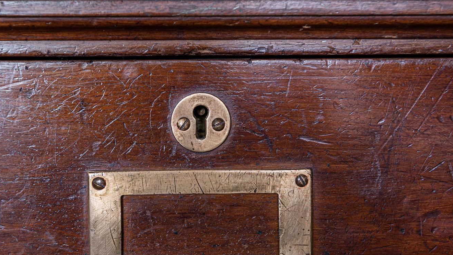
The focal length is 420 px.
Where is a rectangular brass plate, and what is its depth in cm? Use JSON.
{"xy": [205, 186], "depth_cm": 16.2}
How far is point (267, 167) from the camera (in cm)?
16.4
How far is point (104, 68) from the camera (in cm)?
16.3
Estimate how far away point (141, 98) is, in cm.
16.4
